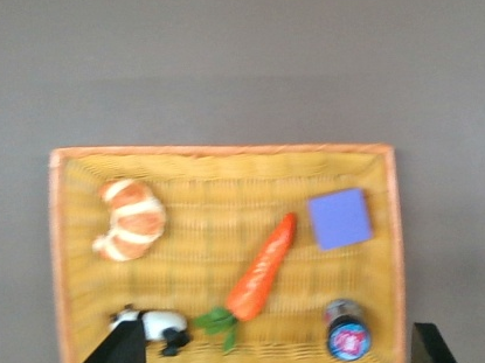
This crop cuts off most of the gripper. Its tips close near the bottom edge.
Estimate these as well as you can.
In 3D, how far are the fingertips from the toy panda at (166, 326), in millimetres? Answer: 435 millimetres from the fingertips.
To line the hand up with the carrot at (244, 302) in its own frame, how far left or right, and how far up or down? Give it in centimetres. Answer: The sideways and vertical offset from the gripper's axis to the carrot at (244, 302) is 6.5 centimetres to the left and 12.1 centimetres down.
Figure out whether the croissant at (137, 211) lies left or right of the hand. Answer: left
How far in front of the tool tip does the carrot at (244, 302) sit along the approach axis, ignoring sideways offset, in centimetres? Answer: Still 37.3 centimetres.
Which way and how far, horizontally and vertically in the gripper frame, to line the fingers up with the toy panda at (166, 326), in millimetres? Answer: Move 161 millimetres to the left and 151 millimetres down.
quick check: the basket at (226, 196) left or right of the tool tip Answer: I'm going with left.
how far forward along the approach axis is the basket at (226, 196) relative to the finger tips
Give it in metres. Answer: About 0.420 metres.
